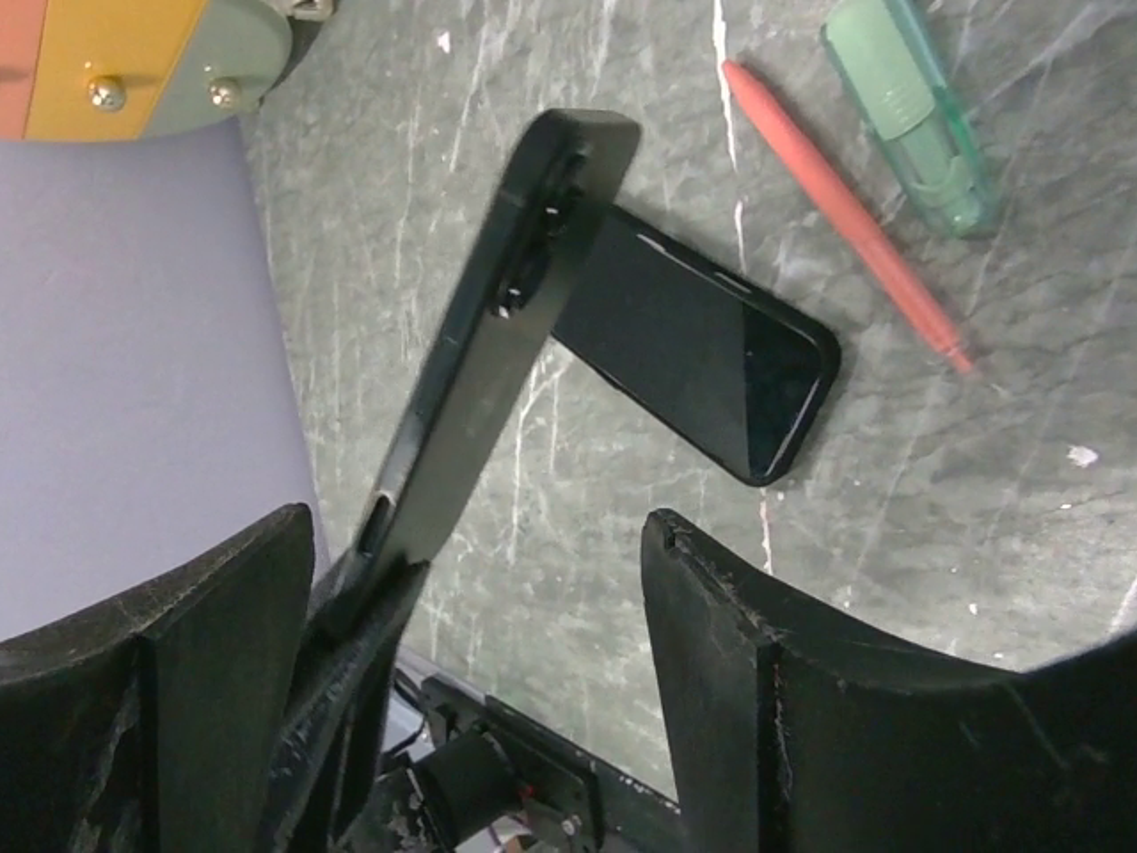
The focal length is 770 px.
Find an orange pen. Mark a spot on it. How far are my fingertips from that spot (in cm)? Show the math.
Where the fingertips would meet: pixel (477, 520), depth ≈ 14.9 cm
Orange pen: pixel (846, 214), depth ≈ 26.5 cm
Ahead = object depth - fingertip depth = 26.5 - 14.9 = 11.6 cm
Right of the fingertips ≈ 12.3 cm
Down from the fingertips ≈ -9.1 cm
Straight-line distance = √(ahead² + right² + down²) = √(11.6² + 12.3² + (-9.1)²) = 19.2 cm
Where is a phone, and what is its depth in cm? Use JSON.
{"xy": [695, 342], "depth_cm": 32.8}
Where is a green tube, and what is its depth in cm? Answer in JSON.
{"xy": [878, 43], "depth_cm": 24.1}
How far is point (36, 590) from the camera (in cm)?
62.7
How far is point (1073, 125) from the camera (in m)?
0.22
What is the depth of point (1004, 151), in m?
0.23
